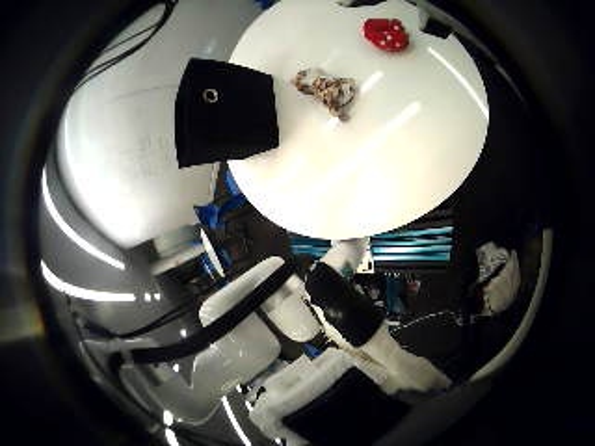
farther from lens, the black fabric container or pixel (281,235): pixel (281,235)
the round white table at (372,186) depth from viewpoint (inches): 11
